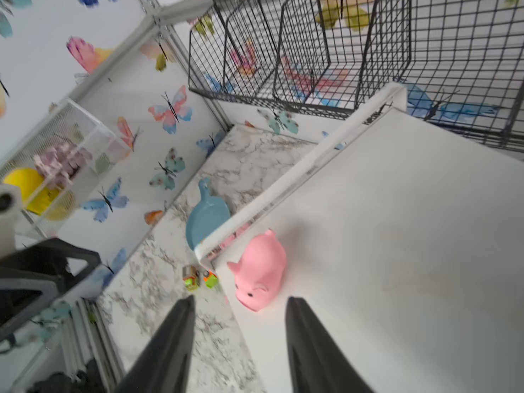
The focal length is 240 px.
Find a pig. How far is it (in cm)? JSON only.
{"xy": [259, 269], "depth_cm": 15.7}
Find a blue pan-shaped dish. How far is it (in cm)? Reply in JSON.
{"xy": [209, 214], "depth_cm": 68.7}
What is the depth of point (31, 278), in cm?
21.5
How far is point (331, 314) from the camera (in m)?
0.143
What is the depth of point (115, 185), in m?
0.746
